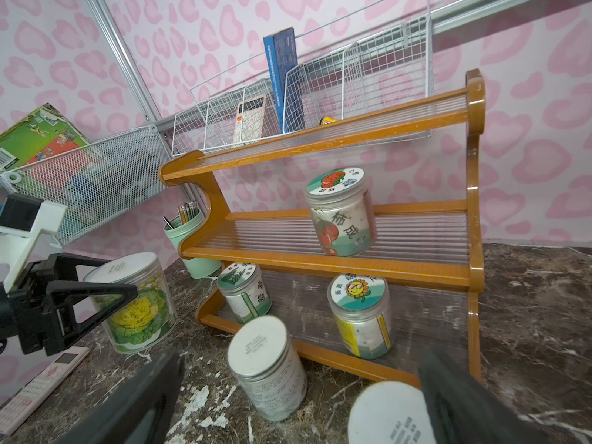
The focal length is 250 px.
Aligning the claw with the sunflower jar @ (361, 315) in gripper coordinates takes 8 centimeters right and 15 centimeters down.
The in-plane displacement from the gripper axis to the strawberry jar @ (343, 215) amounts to 5 centimeters right and 4 centimeters down.
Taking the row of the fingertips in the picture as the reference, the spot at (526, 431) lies below it.
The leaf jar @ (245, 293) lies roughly 38 centimeters from the fingertips.
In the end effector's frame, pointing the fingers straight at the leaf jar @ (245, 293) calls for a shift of 10 centimeters left and 22 centimeters down.
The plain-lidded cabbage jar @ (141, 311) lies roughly 30 centimeters from the fingertips.
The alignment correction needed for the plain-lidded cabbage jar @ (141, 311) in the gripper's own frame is 20 centimeters left and 15 centimeters down.
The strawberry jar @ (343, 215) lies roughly 22 centimeters from the fingertips.
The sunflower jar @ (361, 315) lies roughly 25 centimeters from the fingertips.
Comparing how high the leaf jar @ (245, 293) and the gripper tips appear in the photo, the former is higher.
